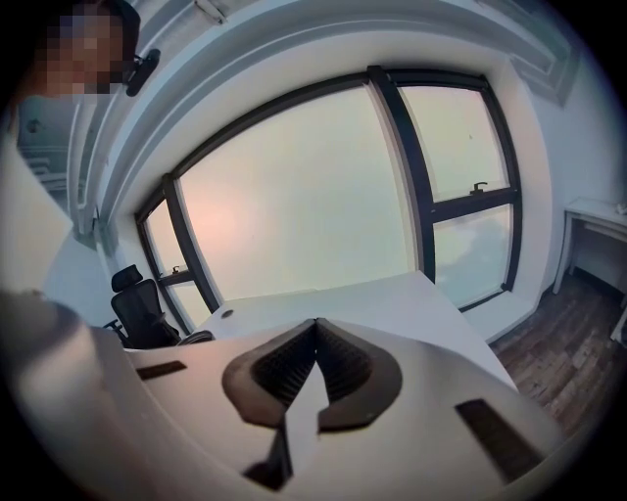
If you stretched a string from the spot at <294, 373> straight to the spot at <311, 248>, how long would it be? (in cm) 88.4cm
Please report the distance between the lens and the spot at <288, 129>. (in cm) 79.8cm
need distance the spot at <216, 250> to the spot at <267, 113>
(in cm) 112.3cm
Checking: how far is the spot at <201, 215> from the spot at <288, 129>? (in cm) 98.0cm
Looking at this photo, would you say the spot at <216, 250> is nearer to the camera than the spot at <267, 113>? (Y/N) N
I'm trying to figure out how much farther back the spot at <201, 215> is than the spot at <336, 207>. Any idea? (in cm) 20.6cm
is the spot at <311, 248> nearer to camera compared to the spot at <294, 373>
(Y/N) N
